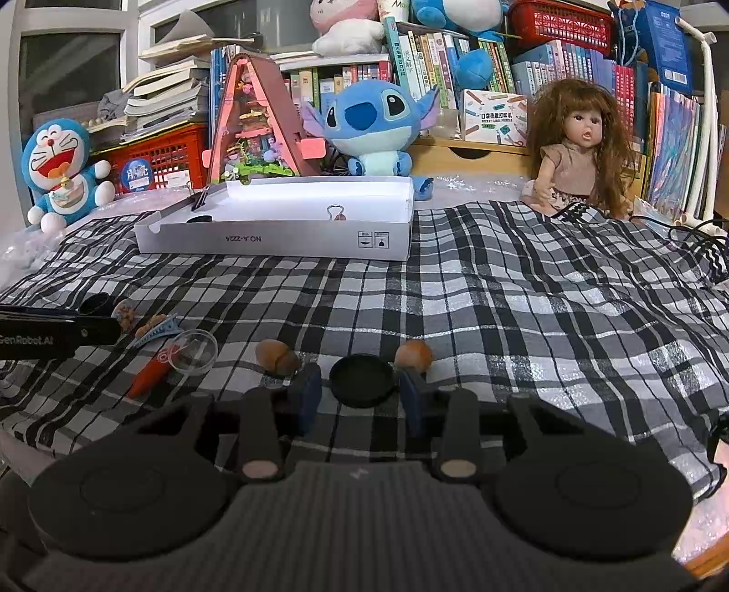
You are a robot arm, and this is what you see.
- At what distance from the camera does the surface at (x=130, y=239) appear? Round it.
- 0.35 metres.
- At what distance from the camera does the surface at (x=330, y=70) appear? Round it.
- 0.54 metres.
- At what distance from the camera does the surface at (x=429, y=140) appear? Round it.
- 0.54 metres.
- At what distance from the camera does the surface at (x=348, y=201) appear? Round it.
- 0.45 metres.
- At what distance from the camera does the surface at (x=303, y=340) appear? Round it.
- 0.20 metres.
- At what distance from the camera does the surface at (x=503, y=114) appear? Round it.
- 0.50 metres.
